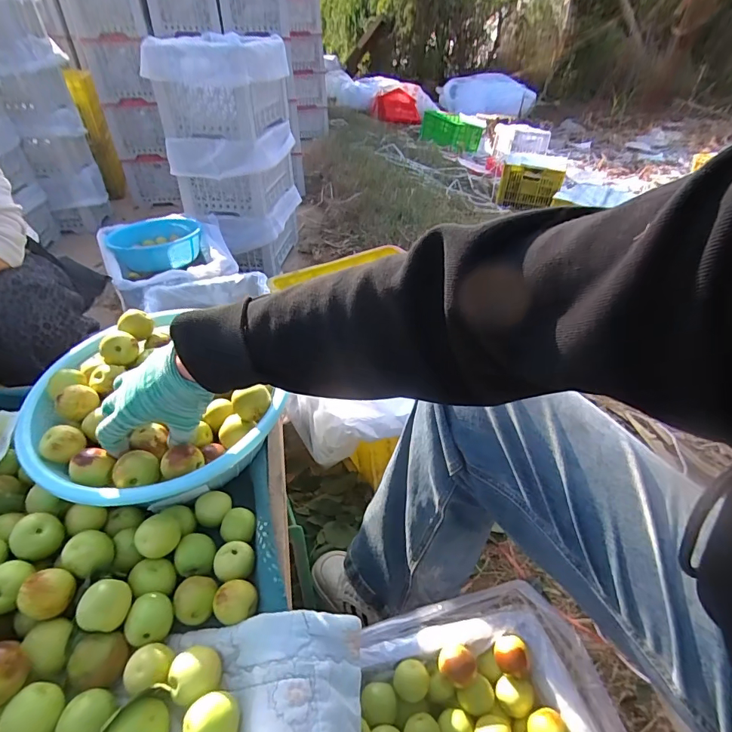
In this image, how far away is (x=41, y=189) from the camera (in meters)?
1.66

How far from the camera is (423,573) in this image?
0.52 meters

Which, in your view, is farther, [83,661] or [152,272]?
[152,272]

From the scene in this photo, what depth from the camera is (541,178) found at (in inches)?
98.55

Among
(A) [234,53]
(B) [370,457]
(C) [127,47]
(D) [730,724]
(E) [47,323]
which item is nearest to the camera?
(D) [730,724]

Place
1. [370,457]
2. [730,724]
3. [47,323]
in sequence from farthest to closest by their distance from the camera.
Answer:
[370,457], [47,323], [730,724]

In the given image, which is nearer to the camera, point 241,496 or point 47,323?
point 241,496

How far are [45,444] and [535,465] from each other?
464 mm

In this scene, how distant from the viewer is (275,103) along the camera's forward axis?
1.39 meters

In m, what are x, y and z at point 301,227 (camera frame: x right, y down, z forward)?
(-0.288, -0.618, 1.917)

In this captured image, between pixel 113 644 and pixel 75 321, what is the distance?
0.48 meters

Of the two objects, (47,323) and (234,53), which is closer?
(47,323)

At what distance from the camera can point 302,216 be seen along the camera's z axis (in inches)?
79.19

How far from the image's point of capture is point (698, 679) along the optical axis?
0.33 meters

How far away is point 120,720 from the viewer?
0.28 metres

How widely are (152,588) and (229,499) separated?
0.10 meters

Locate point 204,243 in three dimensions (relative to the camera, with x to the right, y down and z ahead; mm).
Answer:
(-471, -359, 1256)

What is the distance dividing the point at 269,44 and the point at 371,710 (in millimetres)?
1626

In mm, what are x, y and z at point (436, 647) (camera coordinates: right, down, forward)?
(75, 300, 458)

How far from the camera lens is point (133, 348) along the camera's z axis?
0.48 meters

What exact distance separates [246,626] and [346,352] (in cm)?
23.2

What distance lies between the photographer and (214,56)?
3.666ft

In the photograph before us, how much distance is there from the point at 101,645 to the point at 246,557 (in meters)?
0.12
